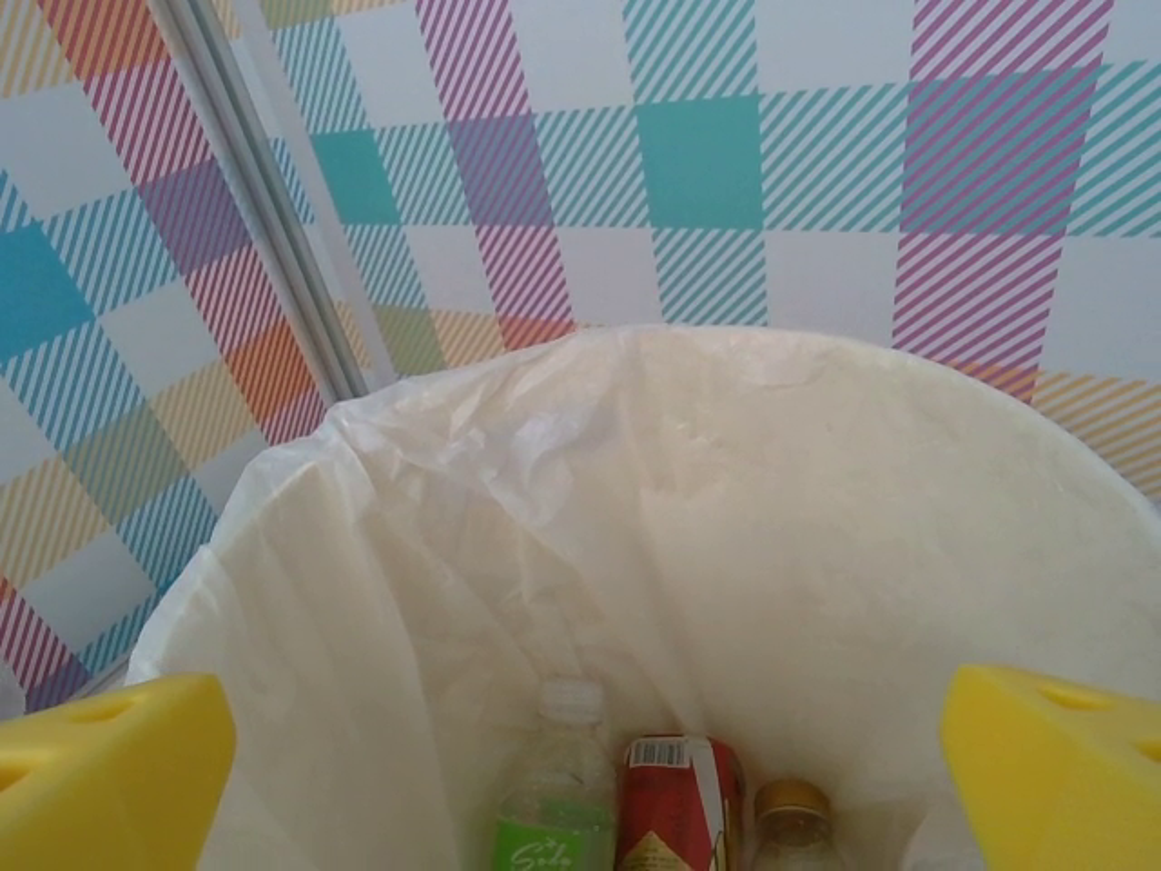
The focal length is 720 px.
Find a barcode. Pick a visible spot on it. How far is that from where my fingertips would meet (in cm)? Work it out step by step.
Where the fingertips would meet: pixel (583, 707), depth ~ 9.3 cm
Barcode: pixel (659, 752), depth ~ 38.9 cm
Ahead = object depth - fingertip depth = 38.9 - 9.3 = 29.6 cm
Right of the fingertips ~ 4.6 cm
Down from the fingertips ~ 13.7 cm
Straight-line distance = sqrt(ahead**2 + right**2 + down**2) = sqrt(29.6**2 + 4.6**2 + 13.7**2) = 32.9 cm
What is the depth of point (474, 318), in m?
0.69
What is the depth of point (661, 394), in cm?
30.5
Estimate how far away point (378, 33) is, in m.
0.56
